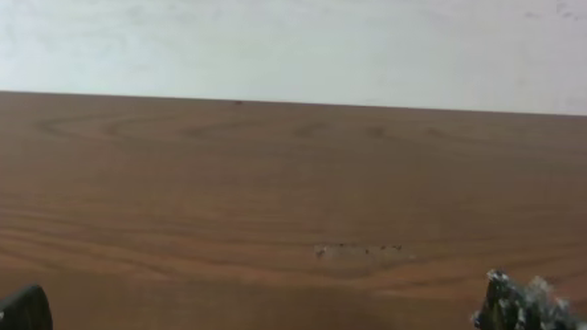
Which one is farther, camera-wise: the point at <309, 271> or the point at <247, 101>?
the point at <247, 101>
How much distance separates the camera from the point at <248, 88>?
0.595 m
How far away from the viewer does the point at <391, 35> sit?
0.566 m
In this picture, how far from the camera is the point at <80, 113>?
0.548 m
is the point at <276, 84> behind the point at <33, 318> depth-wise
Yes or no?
yes
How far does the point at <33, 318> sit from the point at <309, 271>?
0.268 m
